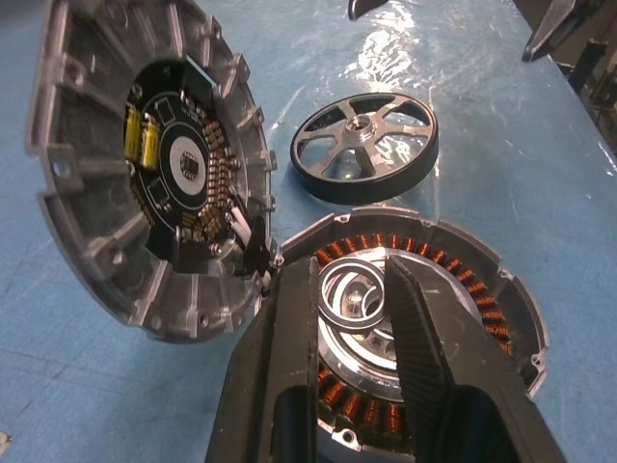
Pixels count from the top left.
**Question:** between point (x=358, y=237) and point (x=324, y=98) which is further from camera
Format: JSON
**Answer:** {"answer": "point (x=324, y=98)"}

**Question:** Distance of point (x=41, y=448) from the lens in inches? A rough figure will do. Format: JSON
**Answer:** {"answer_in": 5}

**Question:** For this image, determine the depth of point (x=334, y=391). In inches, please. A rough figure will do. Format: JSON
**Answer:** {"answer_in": 4}

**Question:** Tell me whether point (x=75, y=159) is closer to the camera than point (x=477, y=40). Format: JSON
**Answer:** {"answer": true}

